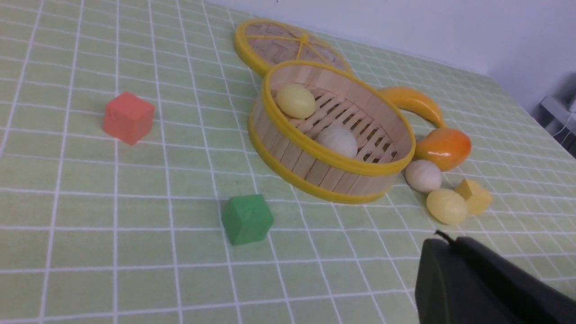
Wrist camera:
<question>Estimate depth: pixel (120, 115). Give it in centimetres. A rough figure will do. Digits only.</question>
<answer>41</answer>
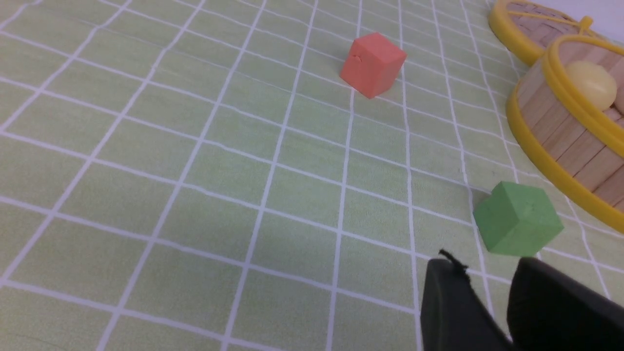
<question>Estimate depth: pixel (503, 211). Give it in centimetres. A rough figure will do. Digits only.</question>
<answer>28</answer>
